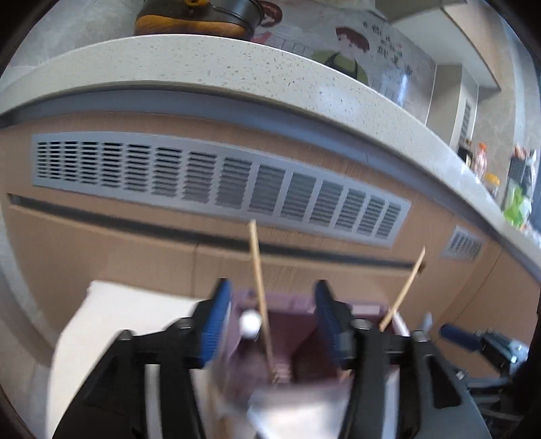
How much further from the lens than the spot at pixel (336, 390) is the spot at pixel (297, 205)? A rough figure will do.
=> 0.12 meters
please estimate depth for the spot at pixel (149, 77)
A rough figure will do.
=> 0.12 meters
Quick one: the spot at pixel (218, 89) or the spot at pixel (280, 289), which is farther out from the camera?
=> The spot at pixel (280, 289)
Kindly provide the distance between the spot at pixel (149, 77) and the spot at pixel (348, 113). A rough figure will do.
=> 0.19 meters
Is the spot at pixel (247, 256) or the spot at pixel (348, 113) the nearer one?
=> The spot at pixel (348, 113)
distance from the spot at pixel (218, 89) to the spot at pixel (247, 256)? A rough figure will do.
=> 0.19 meters
